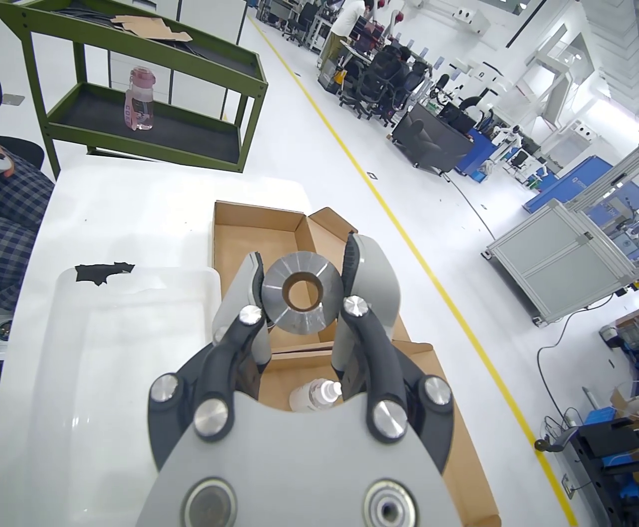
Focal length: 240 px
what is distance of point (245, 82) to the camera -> Approximately 725 millimetres.
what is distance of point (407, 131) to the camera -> Approximately 3474 millimetres.
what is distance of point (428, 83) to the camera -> Approximately 3712 millimetres.
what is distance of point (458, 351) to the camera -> Approximately 1497 millimetres.
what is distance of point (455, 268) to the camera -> Approximately 2114 millimetres.
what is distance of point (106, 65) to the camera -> Approximately 1814 millimetres.
